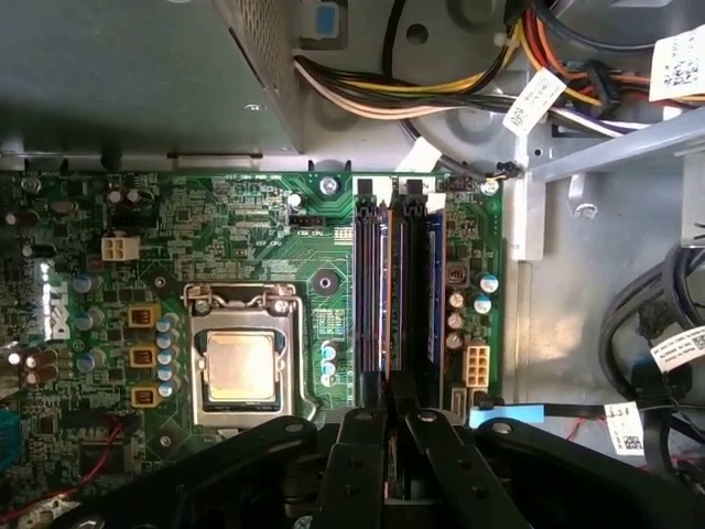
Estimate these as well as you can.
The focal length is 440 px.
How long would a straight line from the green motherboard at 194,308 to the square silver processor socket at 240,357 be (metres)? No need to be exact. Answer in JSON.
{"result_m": 0.03}
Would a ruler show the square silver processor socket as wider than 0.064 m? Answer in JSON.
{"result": false}
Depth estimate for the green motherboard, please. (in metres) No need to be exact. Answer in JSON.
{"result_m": 0.19}
